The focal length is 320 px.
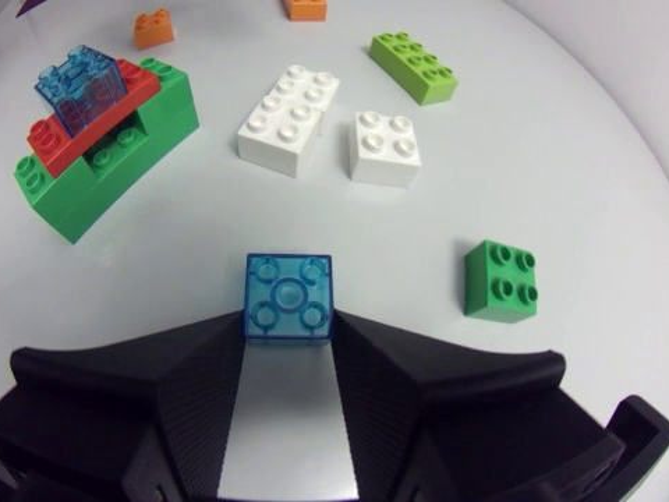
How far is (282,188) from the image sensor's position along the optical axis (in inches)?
5.82

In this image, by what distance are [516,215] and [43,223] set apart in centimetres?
27.0

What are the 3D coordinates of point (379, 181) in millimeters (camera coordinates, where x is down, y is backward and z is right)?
(-34, -156, 23)

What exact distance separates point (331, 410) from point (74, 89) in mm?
157

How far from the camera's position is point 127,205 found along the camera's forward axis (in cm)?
13.0

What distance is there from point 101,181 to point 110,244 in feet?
0.098

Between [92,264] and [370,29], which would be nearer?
[92,264]

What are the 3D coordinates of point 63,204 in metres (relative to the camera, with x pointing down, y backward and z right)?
(-0.019, -0.098, -0.115)

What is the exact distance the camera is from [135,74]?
0.327ft

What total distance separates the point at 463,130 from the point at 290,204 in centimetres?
13.1

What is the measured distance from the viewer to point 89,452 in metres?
0.026

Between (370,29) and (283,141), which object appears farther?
(370,29)

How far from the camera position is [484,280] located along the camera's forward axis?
0.129m

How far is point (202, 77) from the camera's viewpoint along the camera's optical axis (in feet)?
0.569

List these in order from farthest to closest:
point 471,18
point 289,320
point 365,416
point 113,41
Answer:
point 471,18 → point 113,41 → point 289,320 → point 365,416

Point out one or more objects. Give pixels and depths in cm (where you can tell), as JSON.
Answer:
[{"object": "table", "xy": [598, 154]}, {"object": "loose translucent blue brick", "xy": [287, 296], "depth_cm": 10.7}]

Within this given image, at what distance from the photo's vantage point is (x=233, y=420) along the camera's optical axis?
0.104 metres

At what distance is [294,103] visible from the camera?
147 millimetres
